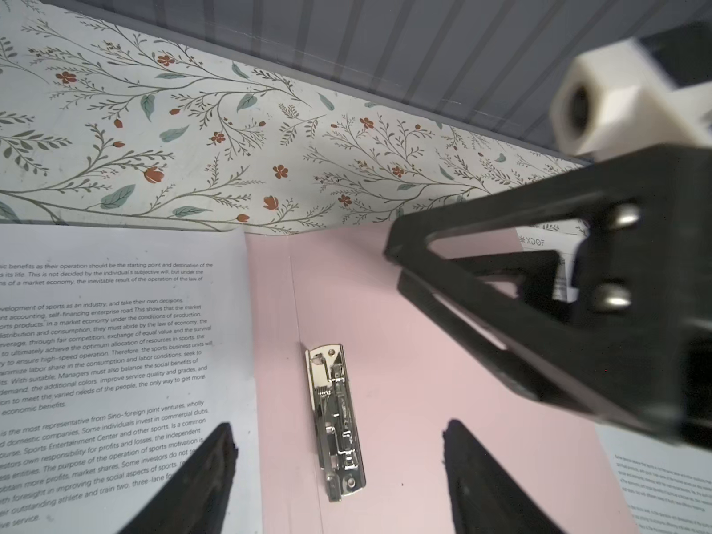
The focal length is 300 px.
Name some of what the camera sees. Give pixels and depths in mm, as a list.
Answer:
- folder (419, 370): 278 mm

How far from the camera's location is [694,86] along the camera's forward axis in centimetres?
11.3

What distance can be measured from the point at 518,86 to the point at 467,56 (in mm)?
100

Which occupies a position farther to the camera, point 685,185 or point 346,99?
point 346,99

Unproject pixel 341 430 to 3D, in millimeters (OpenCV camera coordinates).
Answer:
(-12, 117, 230)

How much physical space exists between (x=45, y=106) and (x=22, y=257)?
14.2 centimetres

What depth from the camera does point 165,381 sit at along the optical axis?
0.677 ft

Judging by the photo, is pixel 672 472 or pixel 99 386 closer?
pixel 99 386

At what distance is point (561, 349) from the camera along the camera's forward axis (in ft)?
0.265

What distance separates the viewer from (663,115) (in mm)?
113

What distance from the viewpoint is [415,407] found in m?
0.263

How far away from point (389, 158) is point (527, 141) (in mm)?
323

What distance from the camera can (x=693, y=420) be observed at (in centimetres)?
8.4

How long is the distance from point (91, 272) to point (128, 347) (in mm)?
61

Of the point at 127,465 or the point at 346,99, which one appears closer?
the point at 127,465

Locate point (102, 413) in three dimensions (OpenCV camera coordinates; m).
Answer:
(-0.166, 0.089, 0.187)

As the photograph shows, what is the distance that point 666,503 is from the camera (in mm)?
321

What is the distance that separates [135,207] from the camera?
9.72 inches
